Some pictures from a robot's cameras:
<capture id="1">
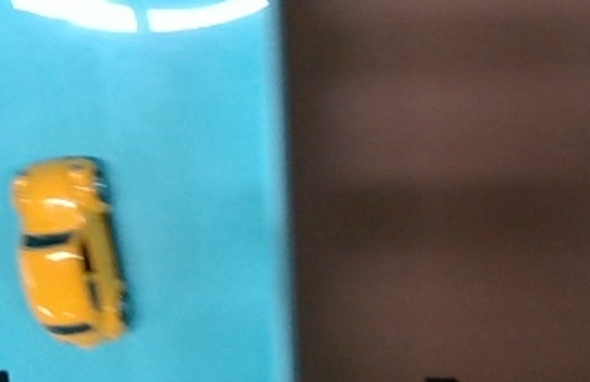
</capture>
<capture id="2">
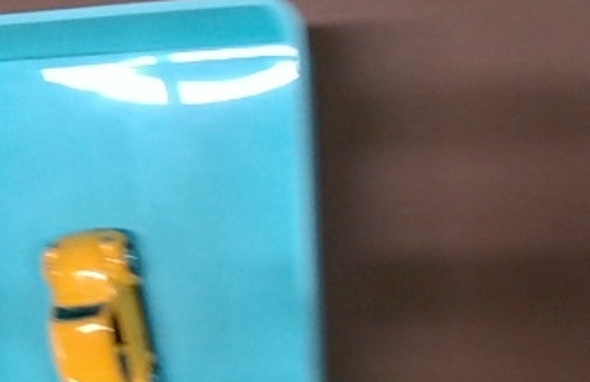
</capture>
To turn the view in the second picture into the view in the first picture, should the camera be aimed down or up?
Down.

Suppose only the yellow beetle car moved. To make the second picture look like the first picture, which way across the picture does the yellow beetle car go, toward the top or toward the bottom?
Toward the top.

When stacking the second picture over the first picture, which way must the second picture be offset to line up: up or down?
Up.

